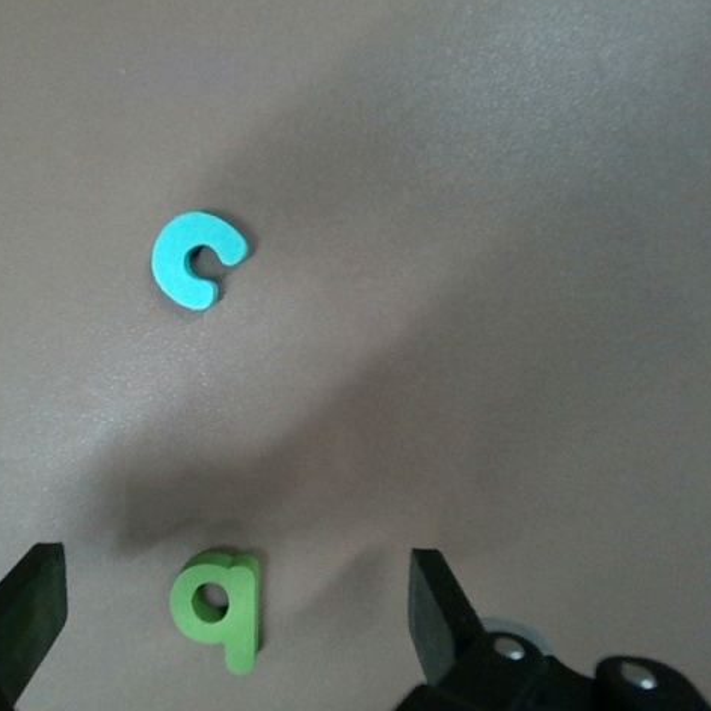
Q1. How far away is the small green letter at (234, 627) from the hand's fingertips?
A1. approximately 0.6 inches

